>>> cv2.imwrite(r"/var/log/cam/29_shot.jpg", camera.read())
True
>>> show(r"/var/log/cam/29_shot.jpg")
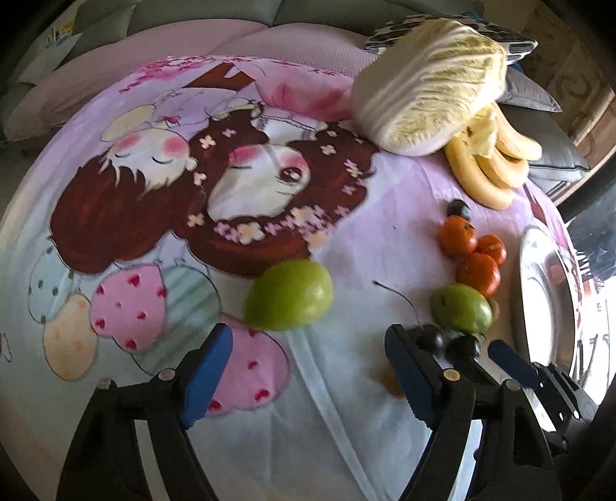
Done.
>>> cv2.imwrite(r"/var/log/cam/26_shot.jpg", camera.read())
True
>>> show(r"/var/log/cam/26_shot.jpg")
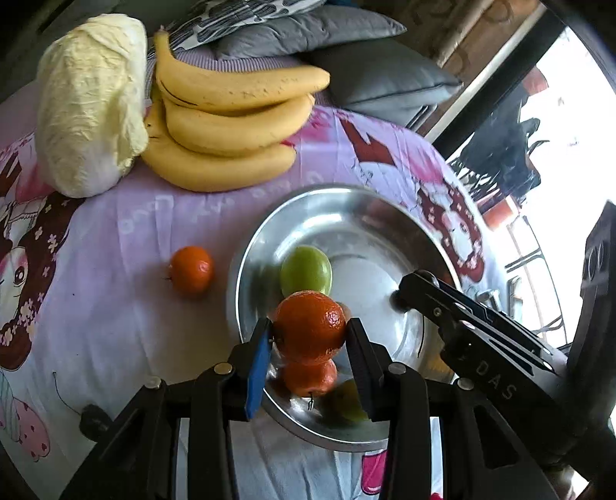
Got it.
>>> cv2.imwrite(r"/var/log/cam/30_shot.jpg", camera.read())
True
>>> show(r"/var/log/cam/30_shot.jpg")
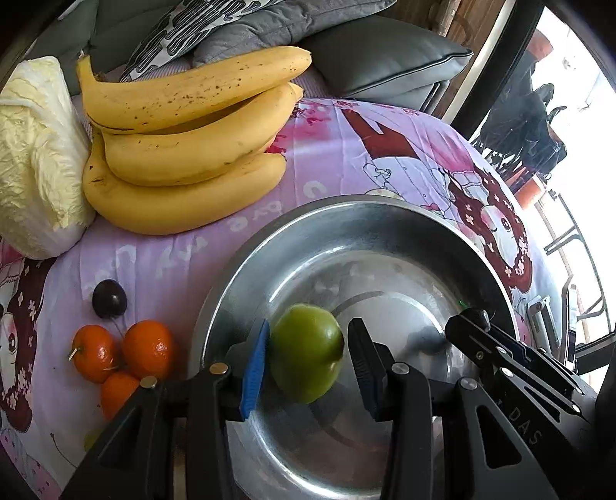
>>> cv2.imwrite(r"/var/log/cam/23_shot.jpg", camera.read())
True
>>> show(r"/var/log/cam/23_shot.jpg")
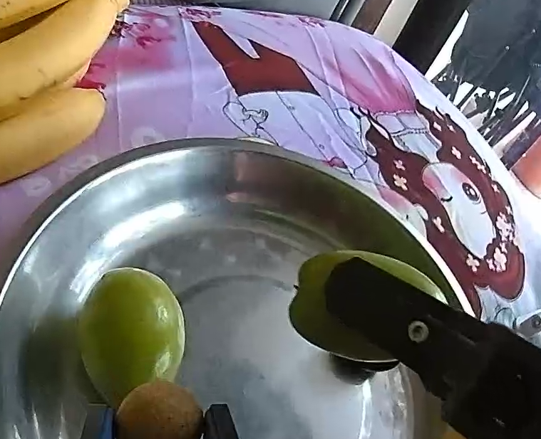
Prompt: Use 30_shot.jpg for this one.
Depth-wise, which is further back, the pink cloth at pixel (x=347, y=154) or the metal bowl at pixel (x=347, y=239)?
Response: the pink cloth

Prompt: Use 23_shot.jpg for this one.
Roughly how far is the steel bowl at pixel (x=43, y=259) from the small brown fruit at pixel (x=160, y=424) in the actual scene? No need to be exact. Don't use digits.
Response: eighty-six millimetres

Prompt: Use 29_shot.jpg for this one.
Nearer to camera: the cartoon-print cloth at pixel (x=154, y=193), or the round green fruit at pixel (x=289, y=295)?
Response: the round green fruit

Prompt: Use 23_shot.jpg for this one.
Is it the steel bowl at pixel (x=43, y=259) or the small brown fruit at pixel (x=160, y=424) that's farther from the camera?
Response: the steel bowl

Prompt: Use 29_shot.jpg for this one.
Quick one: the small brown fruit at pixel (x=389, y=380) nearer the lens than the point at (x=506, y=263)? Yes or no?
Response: yes

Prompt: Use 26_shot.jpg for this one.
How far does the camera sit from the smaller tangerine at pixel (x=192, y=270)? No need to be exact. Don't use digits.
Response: one hundred forty-five millimetres

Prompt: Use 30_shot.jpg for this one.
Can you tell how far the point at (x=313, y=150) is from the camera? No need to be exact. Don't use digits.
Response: two hundred twenty-three millimetres

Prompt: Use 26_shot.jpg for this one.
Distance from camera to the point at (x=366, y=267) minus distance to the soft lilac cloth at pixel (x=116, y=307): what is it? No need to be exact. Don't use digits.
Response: ninety-eight millimetres

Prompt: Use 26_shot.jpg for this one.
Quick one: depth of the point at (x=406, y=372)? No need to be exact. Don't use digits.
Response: seventy-one millimetres

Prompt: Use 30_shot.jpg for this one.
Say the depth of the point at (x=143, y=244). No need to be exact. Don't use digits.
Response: one hundred forty-seven millimetres

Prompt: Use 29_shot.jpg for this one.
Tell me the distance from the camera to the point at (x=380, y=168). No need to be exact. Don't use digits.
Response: two hundred seven millimetres

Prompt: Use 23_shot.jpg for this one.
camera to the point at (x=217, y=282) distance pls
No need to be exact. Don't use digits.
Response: two hundred five millimetres

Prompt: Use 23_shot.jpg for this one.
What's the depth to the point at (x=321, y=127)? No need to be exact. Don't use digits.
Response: three hundred twenty-four millimetres

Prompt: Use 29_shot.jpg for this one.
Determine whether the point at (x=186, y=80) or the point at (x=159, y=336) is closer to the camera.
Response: the point at (x=159, y=336)

